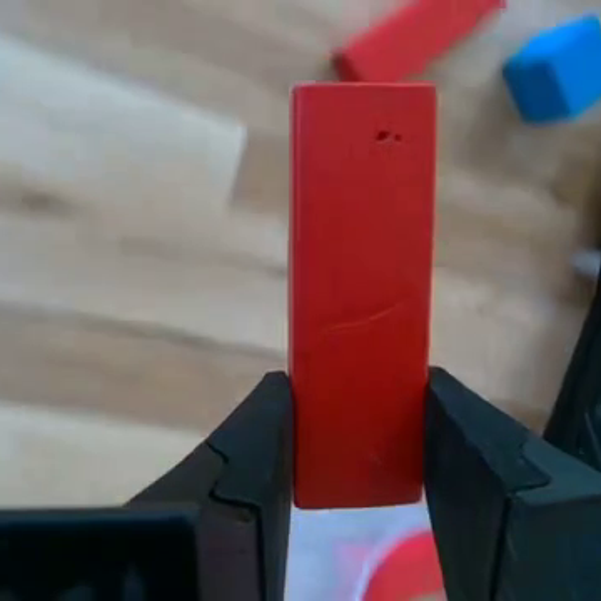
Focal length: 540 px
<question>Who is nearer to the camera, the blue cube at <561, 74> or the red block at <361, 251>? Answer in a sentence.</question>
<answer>For the blue cube at <561, 74> versus the red block at <361, 251>, closer to the camera is the red block.</answer>
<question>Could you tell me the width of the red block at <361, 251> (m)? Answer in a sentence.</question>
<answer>The span of the red block at <361, 251> from edge to edge is 0.02 meters.</answer>
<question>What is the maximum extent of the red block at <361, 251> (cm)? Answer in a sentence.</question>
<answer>Along its longest axis, the red block at <361, 251> measures 7 centimeters.</answer>
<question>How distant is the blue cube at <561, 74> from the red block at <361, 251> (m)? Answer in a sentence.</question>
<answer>Taking depth into account, the red block at <361, 251> and the blue cube at <561, 74> are 0.19 meters apart.</answer>
